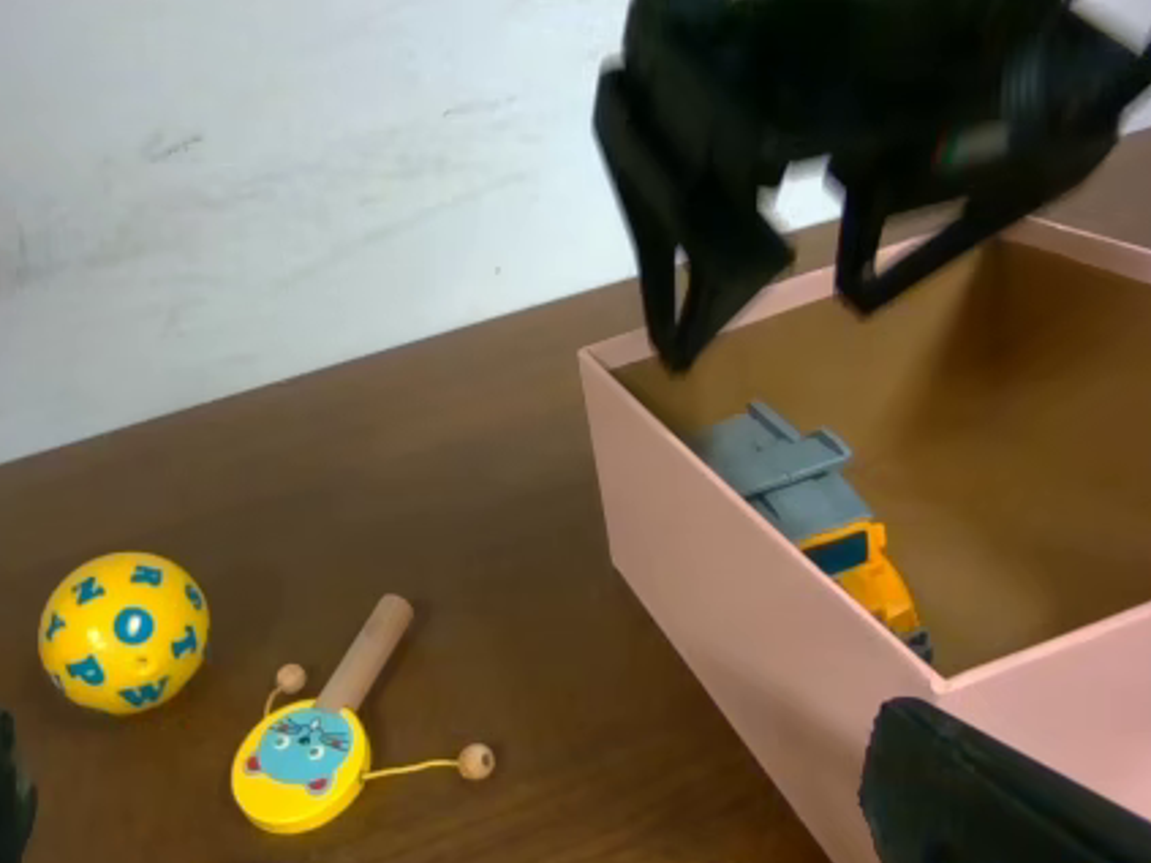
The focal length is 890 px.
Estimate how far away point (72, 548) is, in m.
0.49
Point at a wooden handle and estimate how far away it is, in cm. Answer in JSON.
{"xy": [371, 652], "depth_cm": 34.6}
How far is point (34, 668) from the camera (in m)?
0.41
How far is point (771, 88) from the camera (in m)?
0.18
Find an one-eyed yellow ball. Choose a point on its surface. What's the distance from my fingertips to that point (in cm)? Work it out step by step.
Where the fingertips would meet: at (445, 751), depth ≈ 9.5 cm
One-eyed yellow ball: at (129, 611), depth ≈ 33.1 cm
Forward = object depth - fingertip depth = 33.1 - 9.5 = 23.6 cm
Right of the fingertips ≈ -12.1 cm
Down from the fingertips ≈ 3.1 cm
Straight-line distance = √(forward² + right² + down²) = √(23.6² + (-12.1)² + 3.1²) = 26.7 cm
